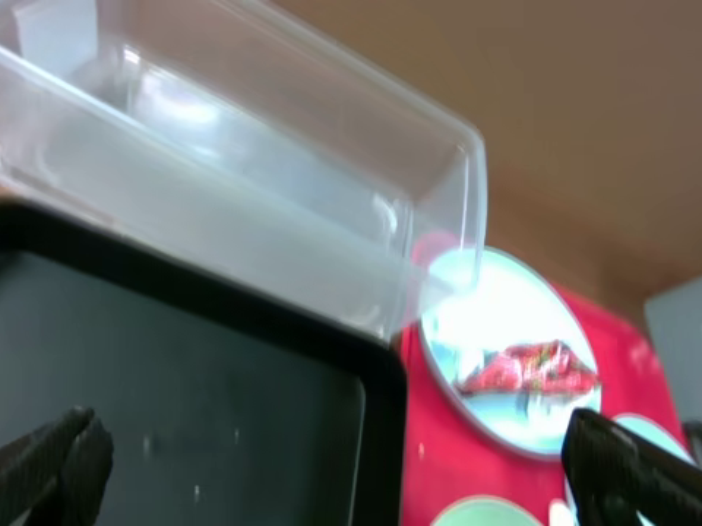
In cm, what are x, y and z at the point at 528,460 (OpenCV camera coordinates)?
(13.4, 15.0, 36.1)

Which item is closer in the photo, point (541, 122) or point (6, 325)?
point (6, 325)

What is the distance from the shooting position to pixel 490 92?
0.540 m

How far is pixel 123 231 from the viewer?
31.5cm

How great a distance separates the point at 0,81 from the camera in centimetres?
24.3

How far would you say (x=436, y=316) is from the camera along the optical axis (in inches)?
14.96

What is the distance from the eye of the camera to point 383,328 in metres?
0.342

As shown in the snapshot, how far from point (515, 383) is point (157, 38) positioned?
412 millimetres

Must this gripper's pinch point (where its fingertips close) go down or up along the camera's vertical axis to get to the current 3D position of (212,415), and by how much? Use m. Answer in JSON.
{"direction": "down", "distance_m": 0.056}

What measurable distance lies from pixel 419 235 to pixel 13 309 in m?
0.300

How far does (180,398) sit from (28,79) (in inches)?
7.37

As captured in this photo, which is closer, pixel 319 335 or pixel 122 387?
pixel 122 387

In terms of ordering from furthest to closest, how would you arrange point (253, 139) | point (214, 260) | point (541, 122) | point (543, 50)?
point (541, 122)
point (543, 50)
point (253, 139)
point (214, 260)

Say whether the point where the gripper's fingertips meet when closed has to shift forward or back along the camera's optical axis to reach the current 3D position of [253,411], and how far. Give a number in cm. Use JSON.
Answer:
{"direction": "forward", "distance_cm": 19.3}

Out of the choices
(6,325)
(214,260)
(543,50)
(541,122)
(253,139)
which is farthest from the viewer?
(541,122)

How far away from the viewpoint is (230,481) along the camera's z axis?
261mm

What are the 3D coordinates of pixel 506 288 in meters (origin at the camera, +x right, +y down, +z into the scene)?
(0.148, 0.024, 0.457)

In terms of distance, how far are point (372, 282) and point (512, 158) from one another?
38.4cm

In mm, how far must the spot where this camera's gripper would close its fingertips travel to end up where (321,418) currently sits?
221

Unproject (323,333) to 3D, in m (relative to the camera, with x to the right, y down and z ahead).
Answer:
(-0.018, 0.046, 0.311)

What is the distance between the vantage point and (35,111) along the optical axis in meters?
0.250

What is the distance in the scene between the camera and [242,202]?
0.261 metres

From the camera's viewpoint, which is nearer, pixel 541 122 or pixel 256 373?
pixel 256 373

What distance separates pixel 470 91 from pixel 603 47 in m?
0.136

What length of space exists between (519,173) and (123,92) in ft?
1.502

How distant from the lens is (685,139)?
54.3cm

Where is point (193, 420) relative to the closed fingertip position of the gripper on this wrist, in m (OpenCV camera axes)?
(-0.087, 0.057, 0.174)
